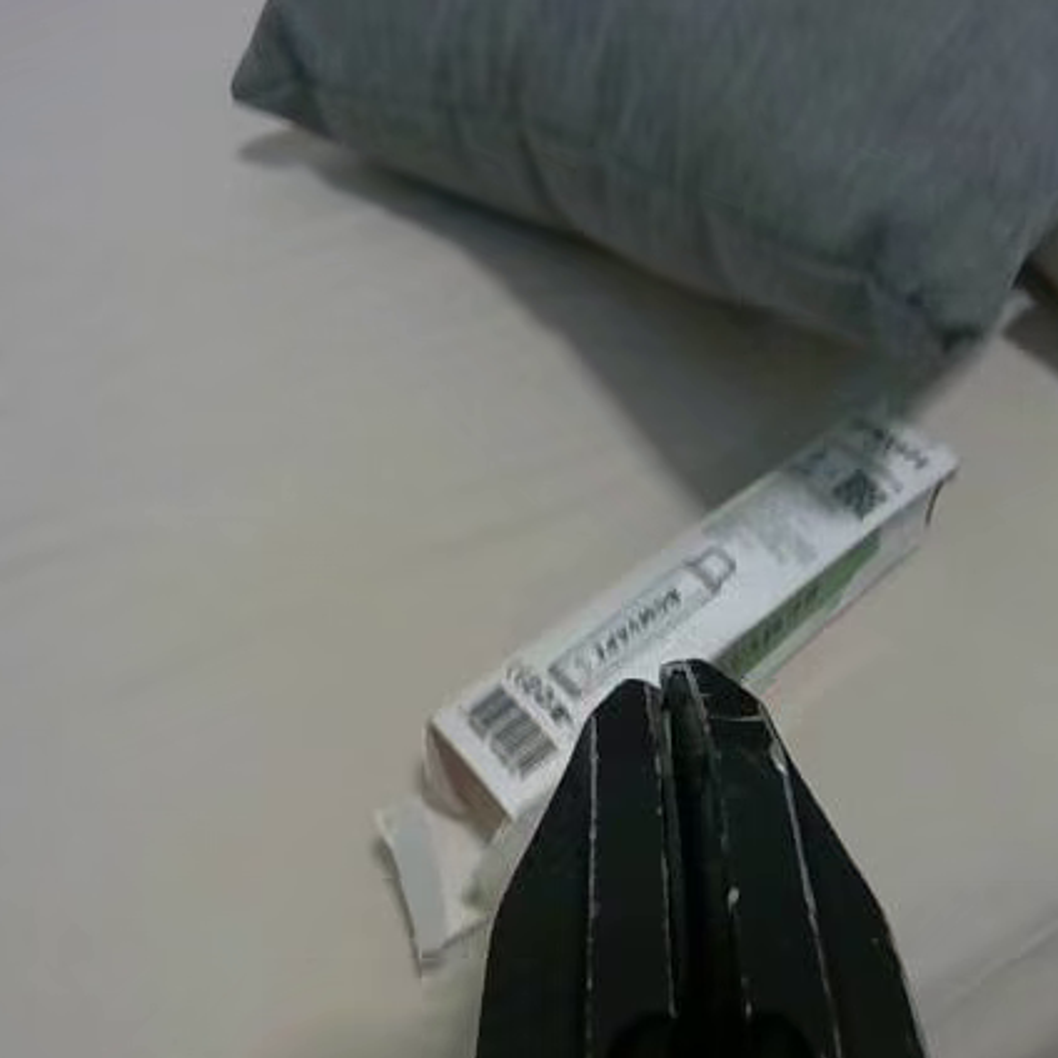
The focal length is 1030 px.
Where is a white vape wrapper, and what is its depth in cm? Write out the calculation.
Pixel: (739, 592)
Edges: (394, 869), (916, 431)
Span in the image = √((916 − 394)² + (869 − 431)²) = 681 px
True span ≈ 16.5 cm
Distance from the camera = focal length × true span / span in the image = 1030 × 16.5 / 681 = 25.0 cm
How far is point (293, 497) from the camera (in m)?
0.315
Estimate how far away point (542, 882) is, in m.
0.076
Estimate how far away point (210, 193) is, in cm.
42.3
